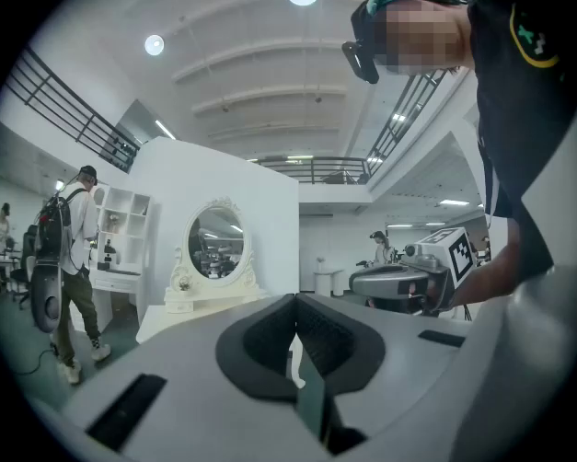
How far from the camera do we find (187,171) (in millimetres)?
1776

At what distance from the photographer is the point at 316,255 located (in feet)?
12.905

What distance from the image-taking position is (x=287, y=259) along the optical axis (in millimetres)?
1447

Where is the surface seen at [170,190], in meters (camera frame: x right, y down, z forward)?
(-1.832, -0.610, 1.731)

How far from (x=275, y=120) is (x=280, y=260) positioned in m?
5.364

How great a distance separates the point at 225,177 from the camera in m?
1.678

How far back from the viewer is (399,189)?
2.396m

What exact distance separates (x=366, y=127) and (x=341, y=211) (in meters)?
3.072

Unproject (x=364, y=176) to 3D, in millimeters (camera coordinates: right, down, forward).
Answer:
(2037, -1456, 3271)

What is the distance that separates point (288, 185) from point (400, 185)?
2254 mm

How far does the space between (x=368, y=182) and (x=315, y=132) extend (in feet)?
11.459

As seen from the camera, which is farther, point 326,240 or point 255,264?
point 326,240

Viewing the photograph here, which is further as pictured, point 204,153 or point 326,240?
point 326,240

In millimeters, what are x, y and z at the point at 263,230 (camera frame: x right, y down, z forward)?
(-271, -5, 1496)

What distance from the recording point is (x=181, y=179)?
1.756 m

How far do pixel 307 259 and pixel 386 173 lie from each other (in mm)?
2874

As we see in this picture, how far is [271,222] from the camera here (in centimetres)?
151.8

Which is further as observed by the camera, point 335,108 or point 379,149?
point 335,108

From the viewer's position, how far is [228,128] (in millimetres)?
4500

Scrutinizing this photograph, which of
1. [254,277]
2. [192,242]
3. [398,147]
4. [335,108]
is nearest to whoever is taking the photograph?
[192,242]

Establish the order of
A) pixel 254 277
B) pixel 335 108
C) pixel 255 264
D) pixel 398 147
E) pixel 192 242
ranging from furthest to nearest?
pixel 335 108 > pixel 398 147 > pixel 255 264 > pixel 254 277 > pixel 192 242

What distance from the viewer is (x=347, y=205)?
3303 mm

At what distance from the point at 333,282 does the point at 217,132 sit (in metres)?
6.910
